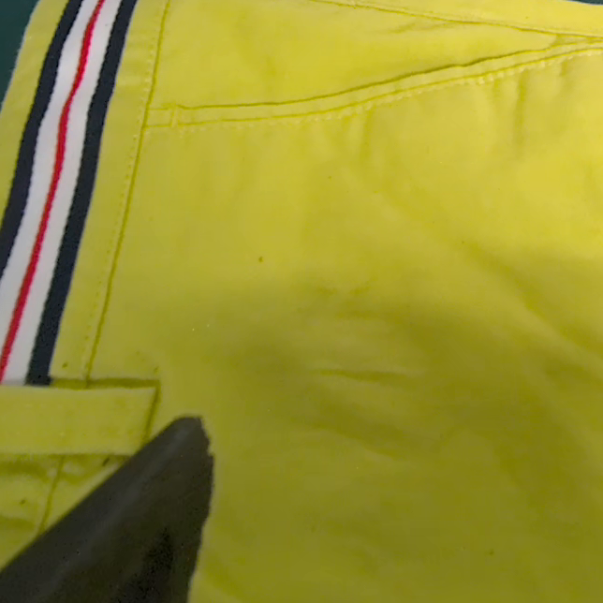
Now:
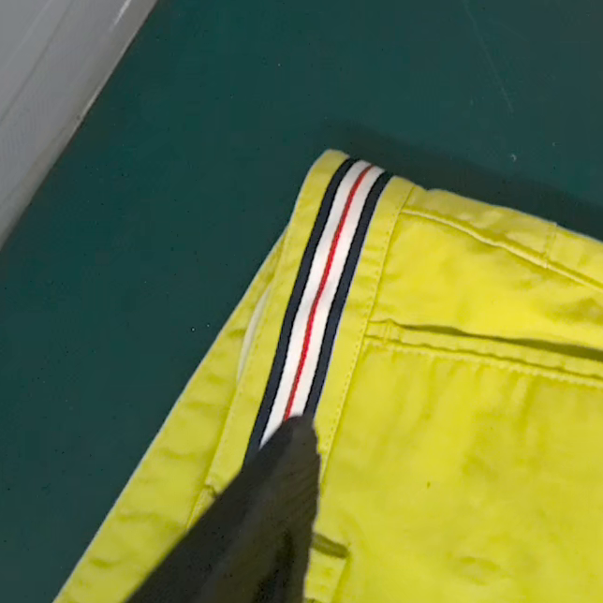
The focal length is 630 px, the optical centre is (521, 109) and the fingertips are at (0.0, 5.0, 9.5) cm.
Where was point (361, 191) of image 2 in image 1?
out of view
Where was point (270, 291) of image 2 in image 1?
out of view
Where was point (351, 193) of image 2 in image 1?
out of view
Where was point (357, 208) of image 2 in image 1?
[112, 5]
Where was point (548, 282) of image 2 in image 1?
[360, 17]
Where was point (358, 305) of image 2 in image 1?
[129, 93]
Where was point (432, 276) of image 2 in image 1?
[221, 43]
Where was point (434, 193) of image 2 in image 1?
out of view
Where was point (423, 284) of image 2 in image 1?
[212, 54]
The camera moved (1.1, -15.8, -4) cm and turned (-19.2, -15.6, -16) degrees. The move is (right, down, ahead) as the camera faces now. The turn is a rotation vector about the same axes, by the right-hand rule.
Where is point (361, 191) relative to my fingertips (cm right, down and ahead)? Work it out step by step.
In image 1: out of view, so can't triangulate
Depth ≈ 23.7 cm
Right of the camera ≈ -6.0 cm
Down from the camera ≈ 2.9 cm
From the fingertips = (right, down, depth) - fingertips = (-6.0, 2.9, 23.7) - (0.0, 5.0, 9.5) = (-6.0, -2.1, 14.2) cm
Between the fingers? no
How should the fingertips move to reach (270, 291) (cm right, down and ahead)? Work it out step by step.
In image 1: out of view, so can't triangulate
Depth ≈ 23.6 cm
Right of the camera ≈ -9.4 cm
Down from the camera ≈ 6.4 cm
From the fingertips = (right, down, depth) - fingertips = (-9.4, 6.4, 23.6) - (0.0, 5.0, 9.5) = (-9.4, 1.4, 14.1) cm
Between the fingers? no
